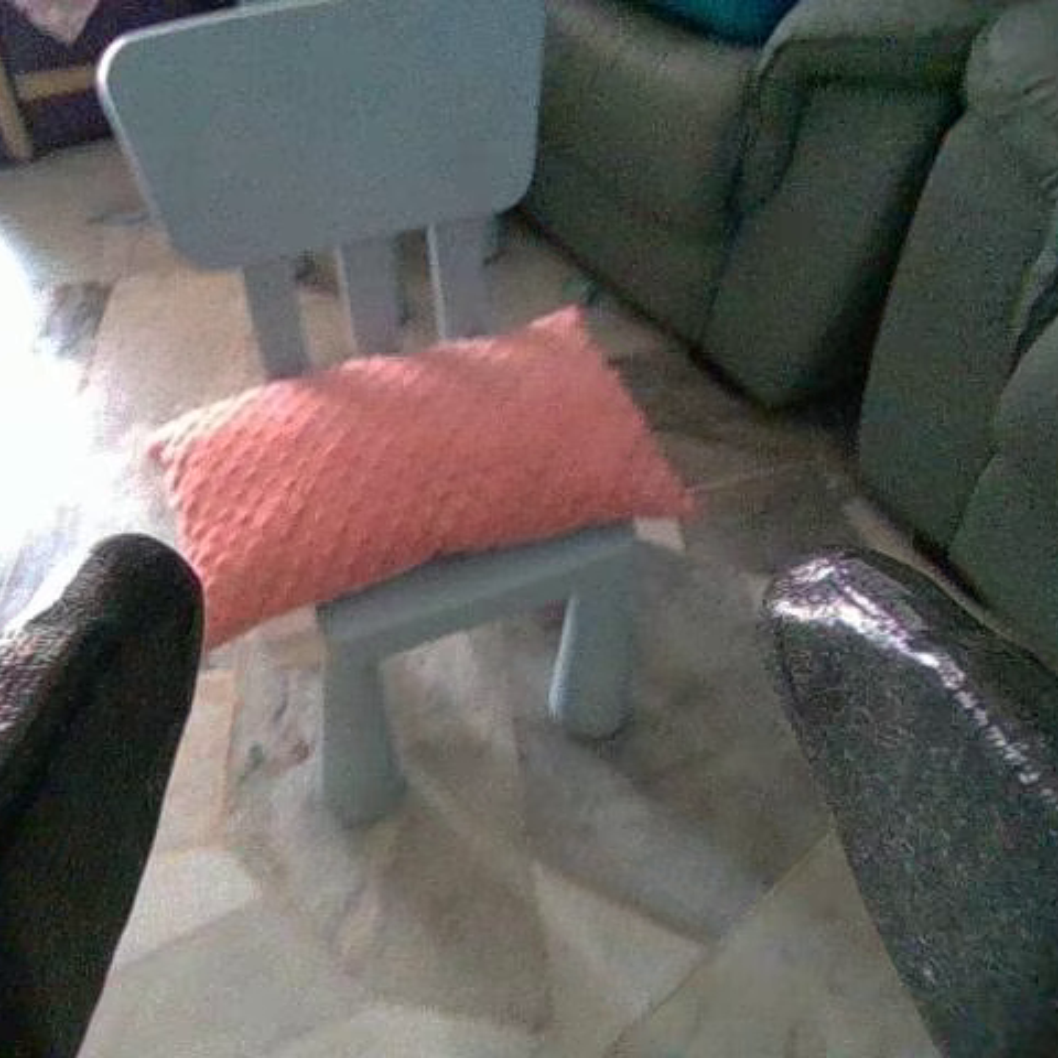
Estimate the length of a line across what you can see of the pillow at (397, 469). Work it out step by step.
Real span ≈ 40.7 cm
Endpoints: (178, 531), (633, 404)
Span in the image = √((633 − 178)² + (531 − 404)²) = 472 px
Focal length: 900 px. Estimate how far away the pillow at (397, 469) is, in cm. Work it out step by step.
Distance = focal length × real span / span in the image = 900 × 40.7 / 472 = 77.6 cm
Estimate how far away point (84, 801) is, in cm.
7.1
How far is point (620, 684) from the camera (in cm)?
93.5
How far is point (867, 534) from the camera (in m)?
1.172
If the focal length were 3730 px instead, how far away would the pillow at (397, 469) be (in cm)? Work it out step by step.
Distance = focal length × real span / span in the image = 3730 × 40.7 / 472 = 321.6 cm
